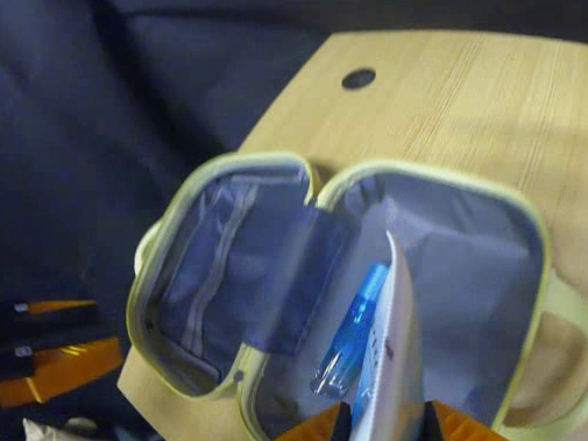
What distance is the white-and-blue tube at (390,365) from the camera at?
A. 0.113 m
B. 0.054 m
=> A
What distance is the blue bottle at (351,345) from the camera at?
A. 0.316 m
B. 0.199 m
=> A
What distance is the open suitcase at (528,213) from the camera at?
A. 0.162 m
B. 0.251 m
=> B
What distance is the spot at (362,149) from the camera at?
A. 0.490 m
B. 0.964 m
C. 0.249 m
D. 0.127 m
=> A
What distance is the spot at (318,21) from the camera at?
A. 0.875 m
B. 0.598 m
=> B
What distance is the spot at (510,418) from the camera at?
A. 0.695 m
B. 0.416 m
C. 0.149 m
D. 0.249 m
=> D
